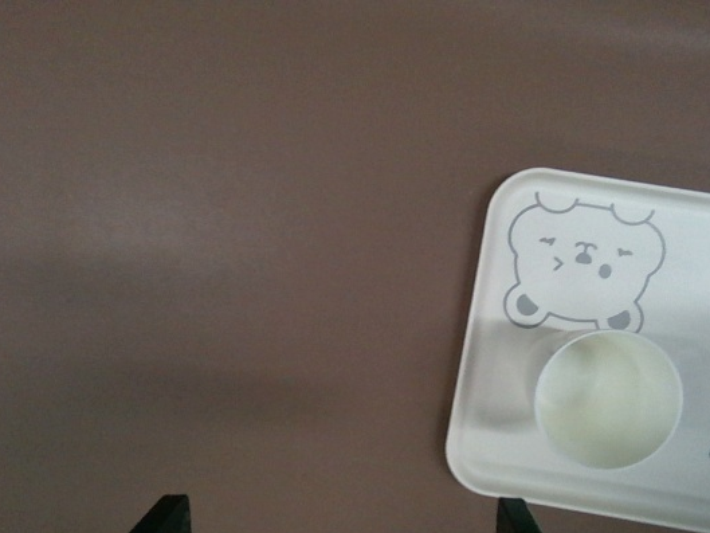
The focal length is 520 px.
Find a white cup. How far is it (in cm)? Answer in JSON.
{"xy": [605, 388], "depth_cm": 35.3}
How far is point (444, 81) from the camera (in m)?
0.343
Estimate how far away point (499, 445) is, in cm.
35.9
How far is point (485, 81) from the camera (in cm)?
34.1
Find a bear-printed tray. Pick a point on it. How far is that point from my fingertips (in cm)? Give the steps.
Where the fingertips would meet: at (343, 524), depth ≈ 16.4 cm
Bear-printed tray: at (695, 271), depth ≈ 34.2 cm
Forward = object depth - fingertip depth = 34.2 - 16.4 = 17.8 cm
Right of the fingertips ≈ 22.2 cm
Down from the fingertips ≈ -9.9 cm
Straight-line distance = √(forward² + right² + down²) = √(17.8² + 22.2² + (-9.9)²) = 30.1 cm
